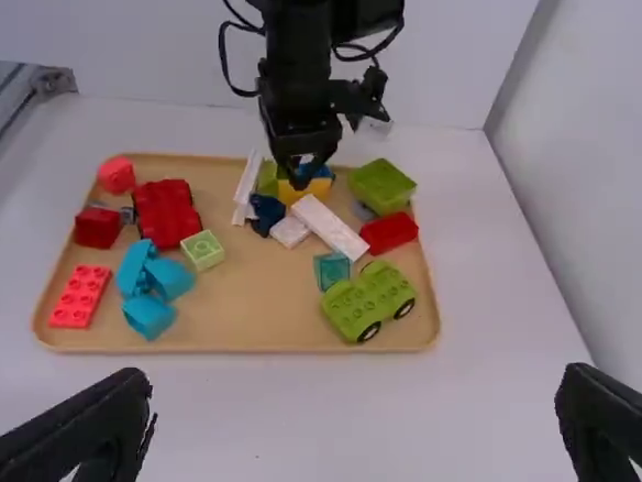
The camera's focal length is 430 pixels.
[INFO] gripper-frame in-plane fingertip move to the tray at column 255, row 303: left 10.0 cm / down 18.2 cm
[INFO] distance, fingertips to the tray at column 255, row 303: 35.6 cm
